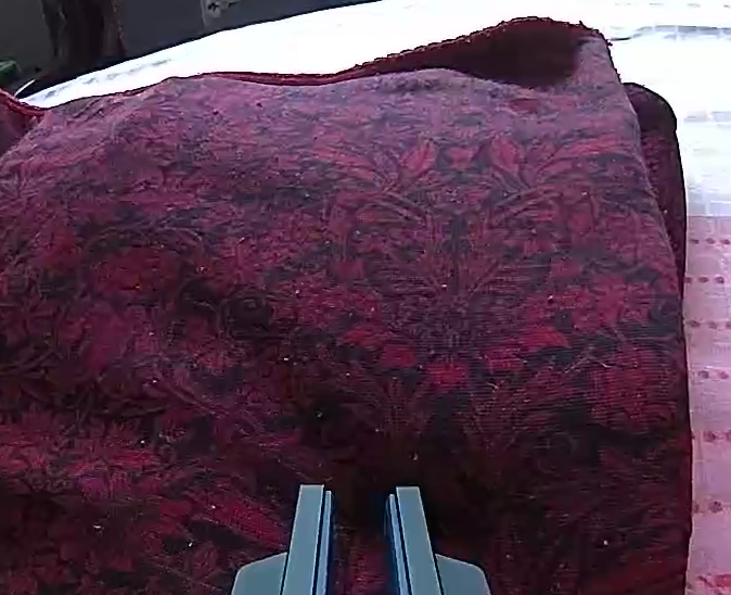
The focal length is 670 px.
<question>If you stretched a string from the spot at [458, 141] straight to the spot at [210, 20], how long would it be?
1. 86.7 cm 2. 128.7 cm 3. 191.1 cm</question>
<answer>2. 128.7 cm</answer>
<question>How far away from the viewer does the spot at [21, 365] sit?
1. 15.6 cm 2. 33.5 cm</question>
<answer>1. 15.6 cm</answer>
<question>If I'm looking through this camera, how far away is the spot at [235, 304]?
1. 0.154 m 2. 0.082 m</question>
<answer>1. 0.154 m</answer>
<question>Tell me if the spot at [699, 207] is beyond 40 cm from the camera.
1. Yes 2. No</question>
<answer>2. No</answer>
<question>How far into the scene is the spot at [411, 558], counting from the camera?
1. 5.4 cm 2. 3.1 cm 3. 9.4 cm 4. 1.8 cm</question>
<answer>3. 9.4 cm</answer>
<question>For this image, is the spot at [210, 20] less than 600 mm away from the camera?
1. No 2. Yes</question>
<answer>1. No</answer>
